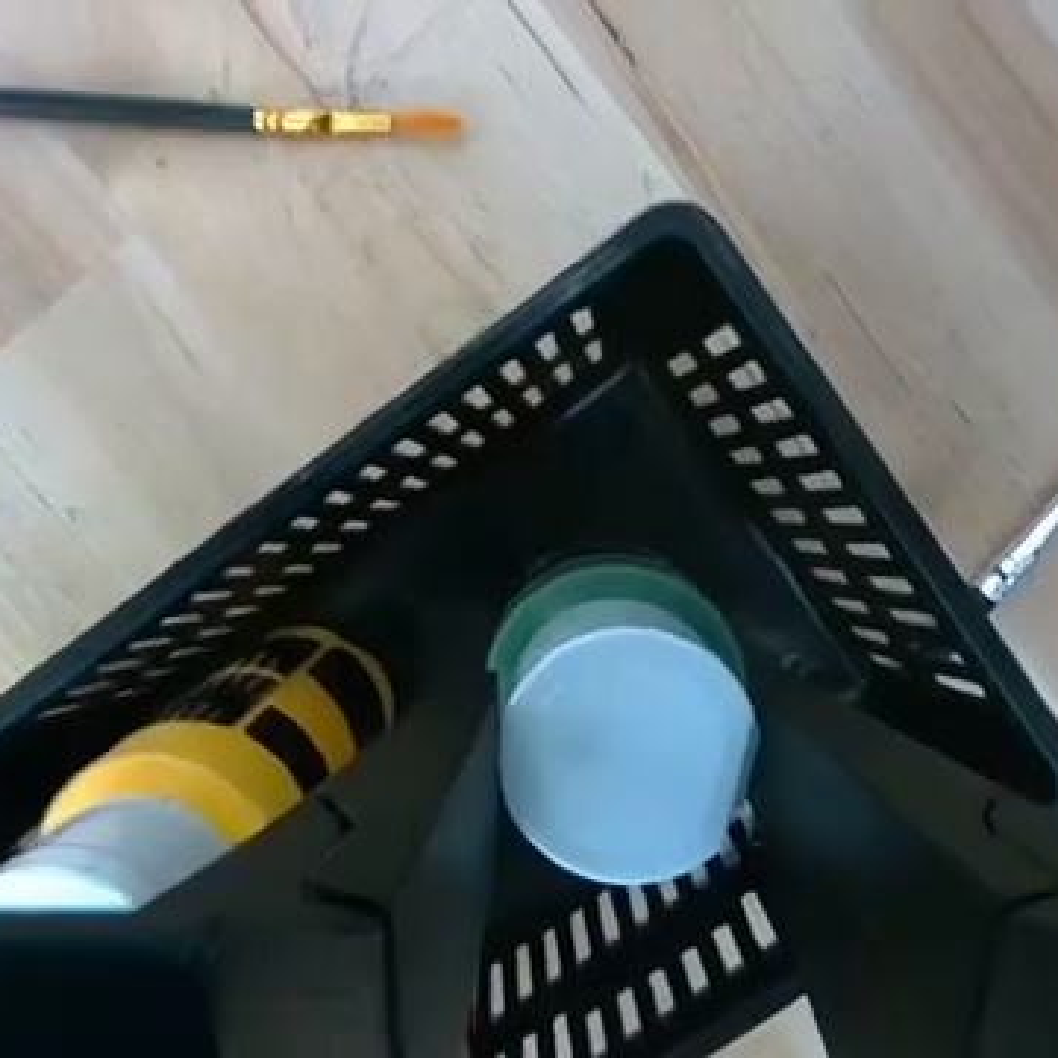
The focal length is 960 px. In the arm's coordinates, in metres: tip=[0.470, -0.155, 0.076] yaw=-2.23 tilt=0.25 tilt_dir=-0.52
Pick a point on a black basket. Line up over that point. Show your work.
Black basket: pixel (633, 424)
Spot straight below the gripper: (628, 704)
Gap right in the image ≈ 0.005 m
Gap up in the image ≈ 0.033 m
Image right, in the arm's axes = (cos(yaw), sin(yaw)) = (cos(-2.23), sin(-2.23)) = (-0.612, -0.790)
Image up, in the arm's axes = (-sin(yaw), cos(yaw)) = (0.790, -0.612)
Move = gap right × image right + gap up × image up = 0.005 × (-0.612, -0.790) + 0.033 × (0.790, -0.612) = (0.023, -0.024) m
Goal = tip + move = (0.470, -0.155) + (0.023, -0.024) = (0.493, -0.179) m
Distance to move = √(0.023² + (-0.024)²) = 0.033 m
Lined up before the move (within 0.02 m)? 0.033 ≥ 0.02, so no
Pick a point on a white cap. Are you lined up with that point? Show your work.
White cap: pixel (627, 724)
Spot straight below the gripper: (628, 704)
Gap right in the image ≈ -0.001 m
Gap up in the image ≈ 0.002 m
Image right, in the arm's axes = (cos(yaw), sin(yaw)) = (cos(-2.23), sin(-2.23)) = (-0.612, -0.790)
Image up, in the arm's axes = (-sin(yaw), cos(yaw)) = (0.790, -0.612)
Move = gap right × image right + gap up × image up = -0.001 × (-0.612, -0.790) + 0.002 × (0.790, -0.612) = (0.002, 0.000) m
Goal = tip + move = (0.470, -0.155) + (0.002, 0.000) = (0.472, -0.155) m
Distance to move = √(0.002² + 0.000²) = 0.002 m
Lined up (within 0.02 m)? 0.002 < 0.02, so yes
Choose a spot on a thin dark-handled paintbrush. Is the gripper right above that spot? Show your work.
Thin dark-handled paintbrush: pixel (104, 107)
Spot straight below the gripper: (628, 704)
Gap right in the image ≈ -0.099 m
Gap up in the image ≈ 0.095 m
Image right, in the arm's axes = (cos(yaw), sin(yaw)) = (cos(-2.23), sin(-2.23)) = (-0.612, -0.790)
Image up, in the arm's axes = (-sin(yaw), cos(yaw)) = (0.790, -0.612)
Move = gap right × image right + gap up × image up = -0.099 × (-0.612, -0.790) + 0.095 × (0.790, -0.612) = (0.136, 0.020) m
Goal = tip + move = (0.470, -0.155) + (0.136, 0.020) = (0.606, -0.135) m
Distance to move = √(0.136² + 0.020²) = 0.137 m
Lined up (within 0.02 m)? 0.137 ≥ 0.02, so no
